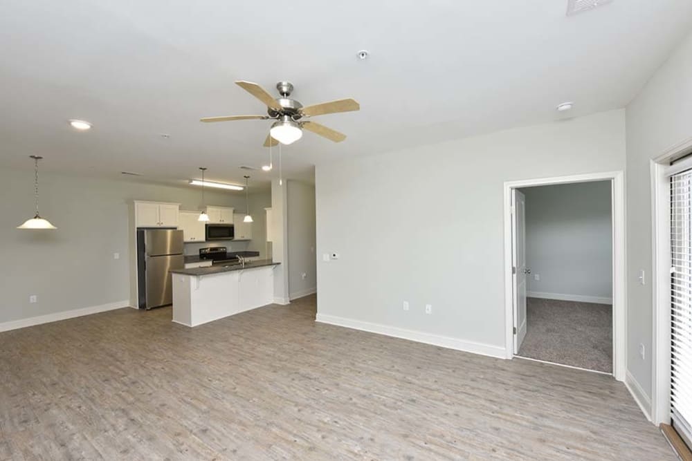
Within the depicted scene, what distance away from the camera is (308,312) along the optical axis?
17.8ft

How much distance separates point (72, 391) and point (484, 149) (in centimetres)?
500

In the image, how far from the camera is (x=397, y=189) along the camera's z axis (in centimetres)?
416

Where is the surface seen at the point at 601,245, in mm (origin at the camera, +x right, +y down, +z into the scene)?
(5012, 286, 5785)

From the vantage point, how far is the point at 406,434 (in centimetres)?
220

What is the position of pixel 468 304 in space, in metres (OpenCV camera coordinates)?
(1.52, 0.92, 3.67)

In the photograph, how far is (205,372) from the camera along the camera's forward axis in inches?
125

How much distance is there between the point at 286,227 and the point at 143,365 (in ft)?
11.3

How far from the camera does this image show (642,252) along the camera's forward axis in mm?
2467

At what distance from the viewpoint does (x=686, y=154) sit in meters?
1.98

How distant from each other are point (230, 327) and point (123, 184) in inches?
157

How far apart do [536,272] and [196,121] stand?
22.7ft

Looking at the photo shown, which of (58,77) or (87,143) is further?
(87,143)

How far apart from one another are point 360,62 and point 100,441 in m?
3.27

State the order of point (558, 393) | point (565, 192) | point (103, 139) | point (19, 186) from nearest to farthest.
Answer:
point (558, 393) < point (103, 139) < point (19, 186) < point (565, 192)

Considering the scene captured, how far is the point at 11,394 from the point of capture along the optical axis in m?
2.79

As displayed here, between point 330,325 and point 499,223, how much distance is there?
2.89 meters

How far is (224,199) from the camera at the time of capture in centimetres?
805

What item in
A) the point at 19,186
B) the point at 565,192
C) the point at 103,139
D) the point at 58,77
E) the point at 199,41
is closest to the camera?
the point at 199,41

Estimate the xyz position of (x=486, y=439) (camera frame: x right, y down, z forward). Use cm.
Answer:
(102, 151, 212)

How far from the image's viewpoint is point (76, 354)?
3697 millimetres

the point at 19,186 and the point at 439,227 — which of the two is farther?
the point at 19,186

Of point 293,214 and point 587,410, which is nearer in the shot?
point 587,410
